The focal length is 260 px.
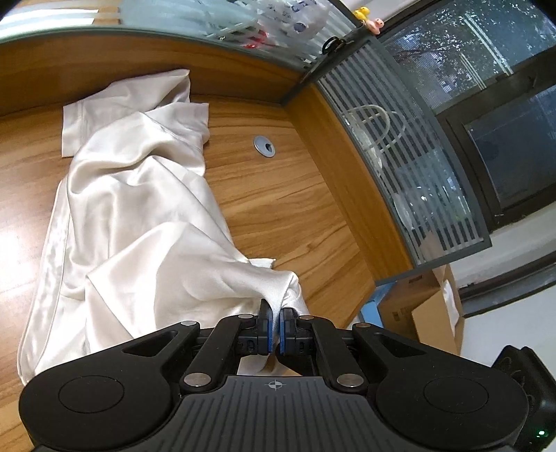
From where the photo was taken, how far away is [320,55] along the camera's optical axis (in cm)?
52.4

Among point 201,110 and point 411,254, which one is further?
point 411,254

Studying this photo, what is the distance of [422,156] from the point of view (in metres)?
0.515

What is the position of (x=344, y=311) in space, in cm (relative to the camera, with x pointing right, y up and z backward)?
(15.6, -15.8, -55.8)

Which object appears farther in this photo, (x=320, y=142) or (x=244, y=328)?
(x=320, y=142)

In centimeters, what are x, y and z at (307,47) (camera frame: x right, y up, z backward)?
(7.5, 45.8, -48.6)

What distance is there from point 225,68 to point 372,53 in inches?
14.30

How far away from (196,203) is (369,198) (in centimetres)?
45.5

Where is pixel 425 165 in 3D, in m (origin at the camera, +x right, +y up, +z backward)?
(0.352, 0.178, -0.517)

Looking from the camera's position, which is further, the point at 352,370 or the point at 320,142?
the point at 320,142

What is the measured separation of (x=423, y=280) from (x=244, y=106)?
74.8 centimetres

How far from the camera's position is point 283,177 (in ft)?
1.874

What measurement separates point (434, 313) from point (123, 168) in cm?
76.1

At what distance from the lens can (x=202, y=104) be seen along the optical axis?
0.431 m

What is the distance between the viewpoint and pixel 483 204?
41.88 inches

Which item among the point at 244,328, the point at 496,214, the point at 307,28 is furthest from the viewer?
the point at 496,214

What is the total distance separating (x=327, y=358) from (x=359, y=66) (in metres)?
0.682

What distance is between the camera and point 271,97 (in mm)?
636

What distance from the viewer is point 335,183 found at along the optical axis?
2.202 ft

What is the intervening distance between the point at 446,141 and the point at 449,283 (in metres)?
0.552

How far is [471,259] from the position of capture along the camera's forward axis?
1.113 m

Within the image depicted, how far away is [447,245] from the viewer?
0.538m

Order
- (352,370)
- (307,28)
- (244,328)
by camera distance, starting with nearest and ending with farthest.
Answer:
1. (352,370)
2. (244,328)
3. (307,28)
